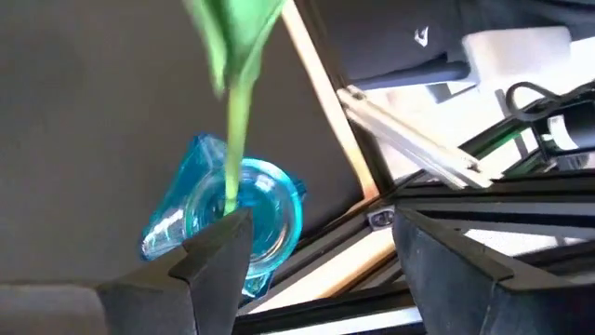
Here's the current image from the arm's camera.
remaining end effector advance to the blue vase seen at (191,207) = 2.6 cm
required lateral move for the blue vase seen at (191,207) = left
